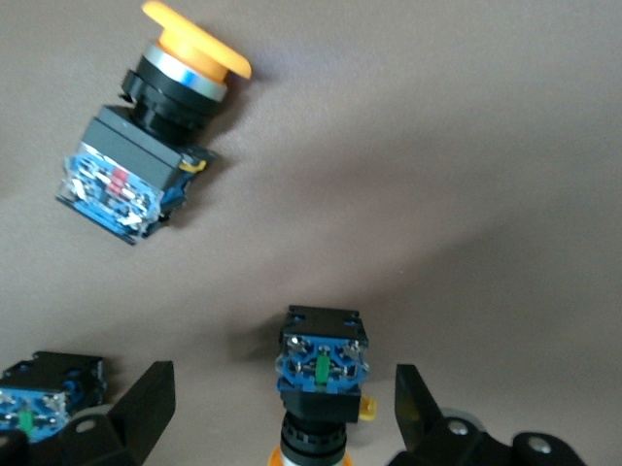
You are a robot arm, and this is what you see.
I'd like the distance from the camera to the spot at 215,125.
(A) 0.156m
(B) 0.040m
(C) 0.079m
A
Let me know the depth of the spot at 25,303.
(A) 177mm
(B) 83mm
A
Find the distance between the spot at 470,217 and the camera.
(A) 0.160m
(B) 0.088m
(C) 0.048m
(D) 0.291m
A
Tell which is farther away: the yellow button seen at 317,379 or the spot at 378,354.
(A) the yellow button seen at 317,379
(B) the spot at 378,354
B
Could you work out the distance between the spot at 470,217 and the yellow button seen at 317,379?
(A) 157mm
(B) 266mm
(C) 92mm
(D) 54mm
C
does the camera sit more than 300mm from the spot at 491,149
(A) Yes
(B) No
B
